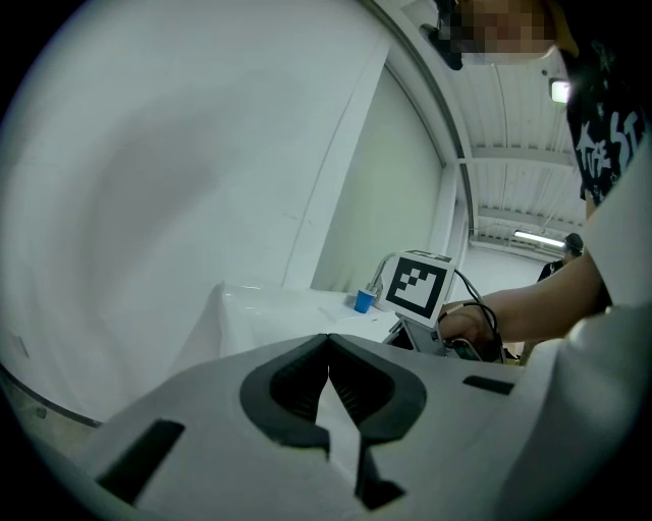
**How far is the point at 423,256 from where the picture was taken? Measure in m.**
0.143 m

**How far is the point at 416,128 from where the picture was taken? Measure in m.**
1.033 m

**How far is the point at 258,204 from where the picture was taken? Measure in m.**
0.331 m

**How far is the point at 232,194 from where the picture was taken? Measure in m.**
0.292 m

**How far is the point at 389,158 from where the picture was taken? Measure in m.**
0.833 m

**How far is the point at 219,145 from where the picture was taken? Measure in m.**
0.245 m

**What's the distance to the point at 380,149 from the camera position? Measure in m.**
0.760 m

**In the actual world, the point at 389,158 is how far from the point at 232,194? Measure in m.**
0.955 m

